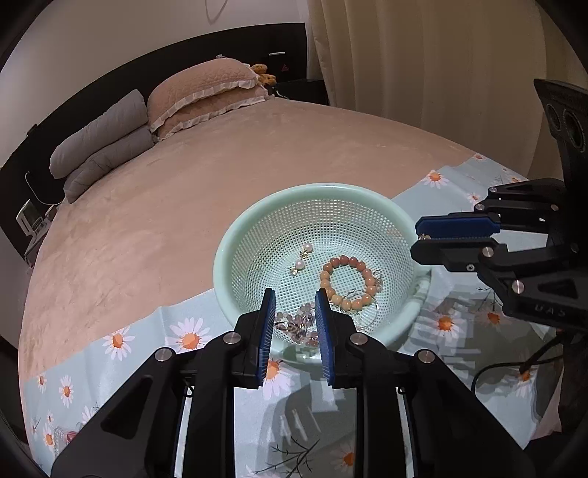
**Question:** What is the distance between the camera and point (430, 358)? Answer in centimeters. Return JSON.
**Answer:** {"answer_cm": 6.2}

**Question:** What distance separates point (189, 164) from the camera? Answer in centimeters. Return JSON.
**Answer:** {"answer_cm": 59.5}

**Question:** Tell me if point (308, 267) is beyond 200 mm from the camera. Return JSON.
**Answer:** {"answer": true}

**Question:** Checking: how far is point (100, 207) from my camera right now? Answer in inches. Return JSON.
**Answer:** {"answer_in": 21.6}

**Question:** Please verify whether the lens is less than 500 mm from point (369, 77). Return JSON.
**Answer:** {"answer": false}

